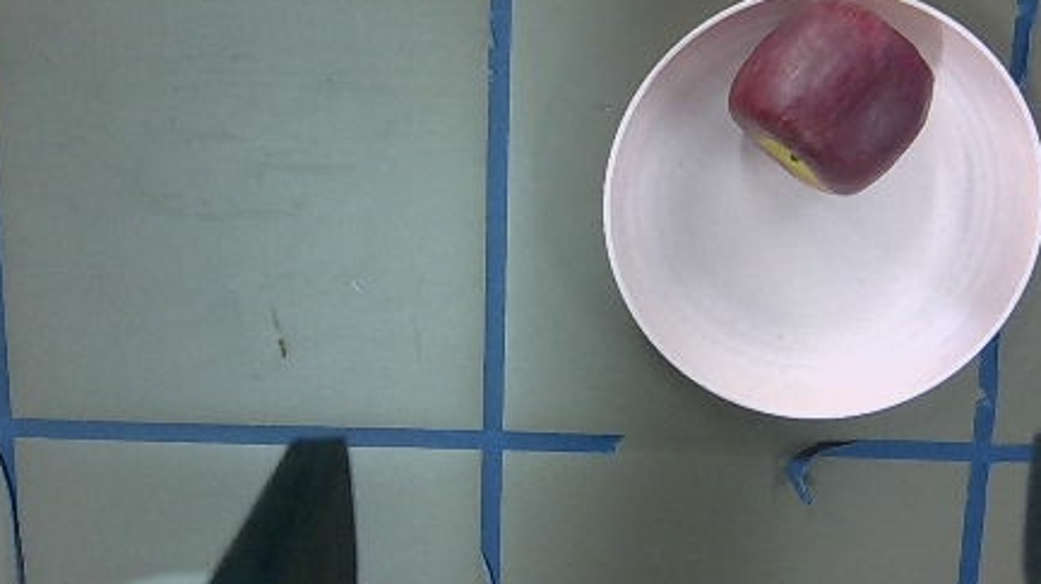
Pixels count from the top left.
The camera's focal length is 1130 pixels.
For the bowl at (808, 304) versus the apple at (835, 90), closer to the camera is the apple.
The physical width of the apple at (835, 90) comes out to 0.071 meters.
